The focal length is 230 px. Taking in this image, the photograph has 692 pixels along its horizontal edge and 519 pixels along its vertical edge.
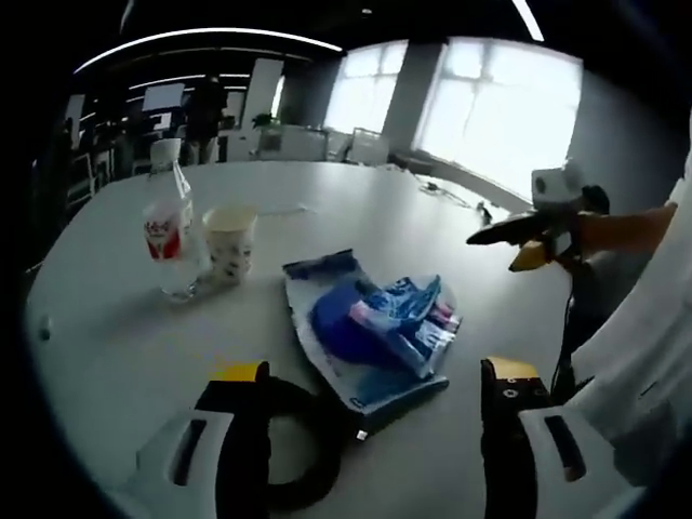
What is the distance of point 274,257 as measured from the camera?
1.033ft

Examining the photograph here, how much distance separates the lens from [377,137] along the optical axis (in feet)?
6.695

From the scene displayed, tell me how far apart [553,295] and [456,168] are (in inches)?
81.62

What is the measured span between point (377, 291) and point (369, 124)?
3.532m

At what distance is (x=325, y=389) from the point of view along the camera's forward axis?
0.175m

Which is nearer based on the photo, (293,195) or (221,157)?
(293,195)

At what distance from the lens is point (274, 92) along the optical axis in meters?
3.921

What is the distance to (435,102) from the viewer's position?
213.9 cm

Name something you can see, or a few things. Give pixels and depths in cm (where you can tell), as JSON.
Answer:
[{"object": "white table", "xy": [357, 216], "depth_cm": 52.3}, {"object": "blue plastic packet", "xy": [373, 324], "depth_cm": 20.7}, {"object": "paper cup", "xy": [229, 243], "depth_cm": 20.9}, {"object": "black cable coil", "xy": [294, 449]}, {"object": "thin cord", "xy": [438, 191]}, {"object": "clear water bottle", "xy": [168, 222]}]

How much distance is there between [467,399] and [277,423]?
183 mm

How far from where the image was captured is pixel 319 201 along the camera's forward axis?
0.553 m

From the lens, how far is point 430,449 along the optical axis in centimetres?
14.4

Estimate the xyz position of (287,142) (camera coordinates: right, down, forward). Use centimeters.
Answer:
(-72.2, -109.9, 172.2)

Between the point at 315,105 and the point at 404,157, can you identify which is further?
the point at 315,105

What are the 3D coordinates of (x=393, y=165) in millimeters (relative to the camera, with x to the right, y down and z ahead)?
(236, -980, 2079)

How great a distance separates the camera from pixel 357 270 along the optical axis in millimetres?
308

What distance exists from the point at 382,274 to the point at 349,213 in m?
0.236

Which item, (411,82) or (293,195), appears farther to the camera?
(411,82)
